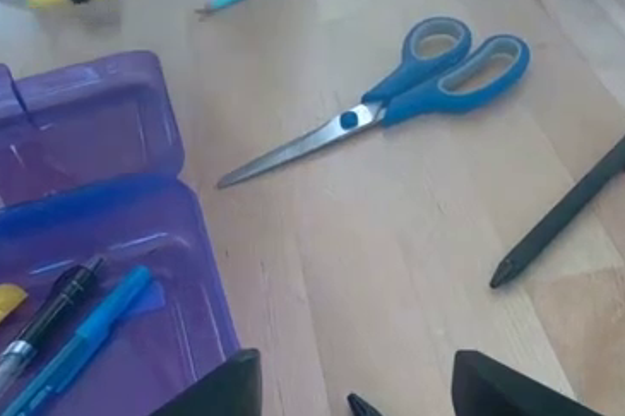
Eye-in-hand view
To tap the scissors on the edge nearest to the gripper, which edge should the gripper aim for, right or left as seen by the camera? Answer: left
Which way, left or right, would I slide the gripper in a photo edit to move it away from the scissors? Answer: left
